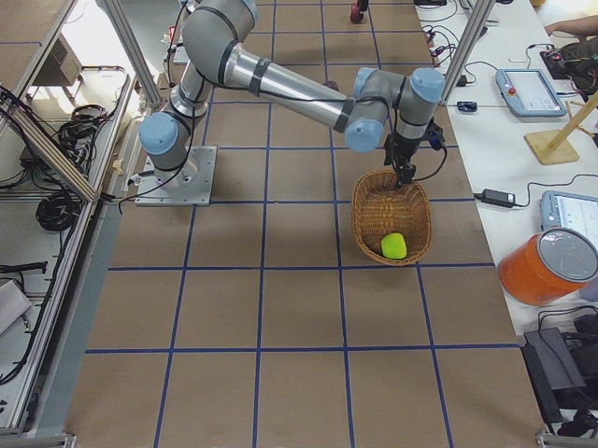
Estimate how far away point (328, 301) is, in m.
1.010
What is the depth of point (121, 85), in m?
2.430
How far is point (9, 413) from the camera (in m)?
1.450
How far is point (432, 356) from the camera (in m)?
0.933
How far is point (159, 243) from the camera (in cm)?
111.0
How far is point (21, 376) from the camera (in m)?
1.514
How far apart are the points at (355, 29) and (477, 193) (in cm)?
100.3
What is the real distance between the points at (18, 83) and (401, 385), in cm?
185.6
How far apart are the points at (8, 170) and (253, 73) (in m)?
2.132
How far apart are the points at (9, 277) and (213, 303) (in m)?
1.407
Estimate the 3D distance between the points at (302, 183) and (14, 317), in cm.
152.0
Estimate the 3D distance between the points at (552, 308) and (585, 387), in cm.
24.5
